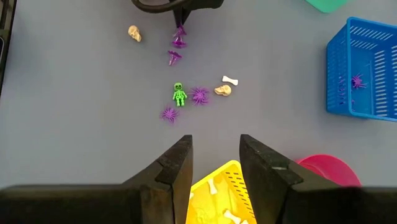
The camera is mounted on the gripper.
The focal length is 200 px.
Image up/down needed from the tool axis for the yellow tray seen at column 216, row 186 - down
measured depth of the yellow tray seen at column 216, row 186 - 29.1 cm
